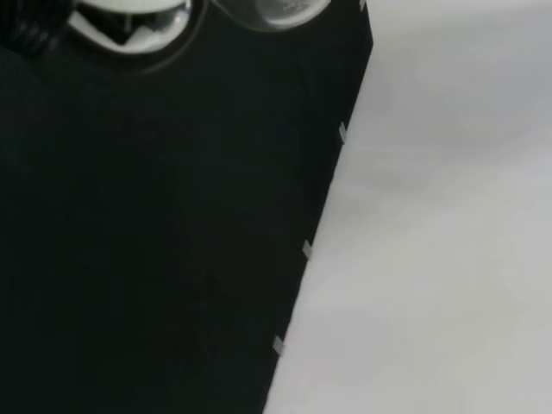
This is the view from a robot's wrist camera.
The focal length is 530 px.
The spot at pixel [440, 57] appears at a camera distance of 102.4 centimetres.
Along the camera's viewing axis, the spot at pixel [421, 75] is 102.0 centimetres out.
Along the camera's viewing axis, the spot at pixel [526, 304] is 71.2 centimetres out.
How much farther the spot at pixel [324, 395] is than the spot at pixel [210, 337] from the camera: 14.7 centimetres.
Along the camera's viewing axis, the spot at pixel [519, 337] is 69.3 centimetres out.
The depth of the spot at pixel [157, 263] is 50.8 centimetres.
